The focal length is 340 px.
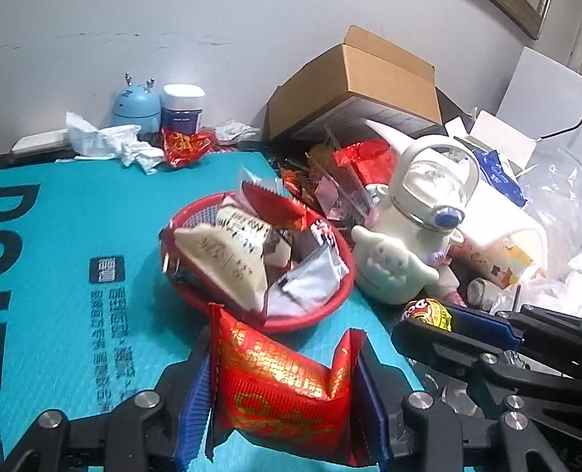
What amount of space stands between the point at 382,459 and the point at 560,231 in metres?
0.55

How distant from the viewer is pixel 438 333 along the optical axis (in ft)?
0.43

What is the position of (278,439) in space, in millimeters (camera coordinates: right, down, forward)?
(-3, 60, 86)

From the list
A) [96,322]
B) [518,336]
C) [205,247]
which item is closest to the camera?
[518,336]

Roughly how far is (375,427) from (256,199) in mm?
199

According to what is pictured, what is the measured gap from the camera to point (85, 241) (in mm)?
325

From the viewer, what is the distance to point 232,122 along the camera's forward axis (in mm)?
569

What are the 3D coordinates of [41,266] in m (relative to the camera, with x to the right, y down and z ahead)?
(-0.261, 0.029, 0.280)

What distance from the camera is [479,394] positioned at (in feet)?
0.34

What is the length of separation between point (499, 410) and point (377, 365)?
4.9cm

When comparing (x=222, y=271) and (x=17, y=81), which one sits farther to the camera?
(x=17, y=81)

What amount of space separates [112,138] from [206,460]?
451mm

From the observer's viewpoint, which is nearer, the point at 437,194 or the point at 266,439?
the point at 266,439

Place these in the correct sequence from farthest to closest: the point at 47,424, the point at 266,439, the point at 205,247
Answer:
the point at 205,247
the point at 266,439
the point at 47,424

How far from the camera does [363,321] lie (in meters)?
0.34

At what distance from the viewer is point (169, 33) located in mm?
460

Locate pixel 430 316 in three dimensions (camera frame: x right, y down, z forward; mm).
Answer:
(67, 38, 147)

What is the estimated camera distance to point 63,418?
0.199 ft

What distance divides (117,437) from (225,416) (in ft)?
0.12

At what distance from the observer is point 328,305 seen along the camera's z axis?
0.27m

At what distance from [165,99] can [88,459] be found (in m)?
0.54

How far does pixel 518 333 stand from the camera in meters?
0.14
